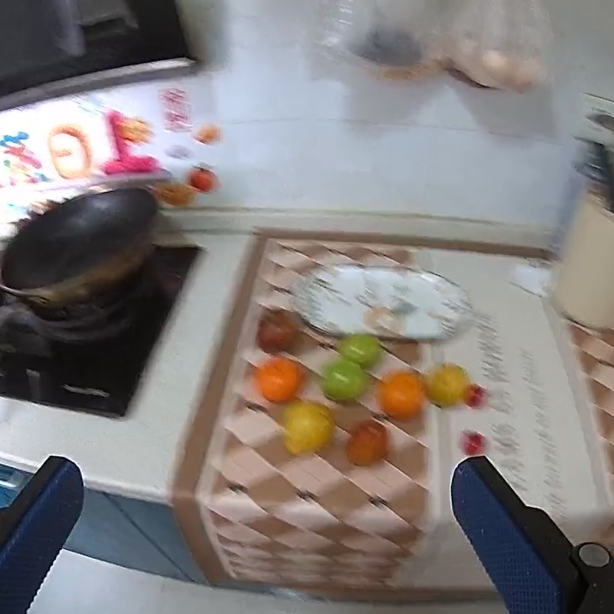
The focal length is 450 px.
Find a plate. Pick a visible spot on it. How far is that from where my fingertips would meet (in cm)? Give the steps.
Where the fingertips would meet: at (263, 444), depth ≈ 13.1 cm
Plate: at (453, 311), depth ≈ 67.2 cm
Forward = object depth − fingertip depth = 67.2 − 13.1 = 54.1 cm
Right of the fingertips ≈ 30.2 cm
Down from the fingertips ≈ -6.1 cm
Total distance = √(forward² + right² + down²) = √(54.1² + 30.2² + (-6.1)²) = 62.3 cm
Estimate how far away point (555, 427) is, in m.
0.513
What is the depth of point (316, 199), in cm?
85.1
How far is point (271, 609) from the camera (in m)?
1.072
